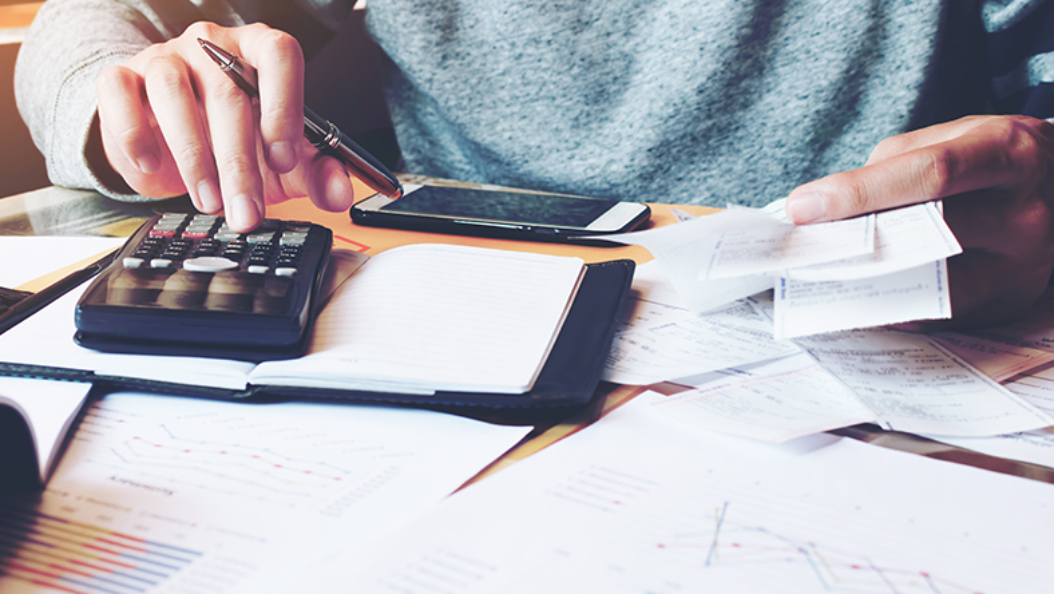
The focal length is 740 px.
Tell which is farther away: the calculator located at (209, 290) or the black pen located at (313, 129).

black pen

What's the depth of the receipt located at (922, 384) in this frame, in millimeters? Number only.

263

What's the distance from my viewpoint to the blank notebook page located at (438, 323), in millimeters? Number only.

273

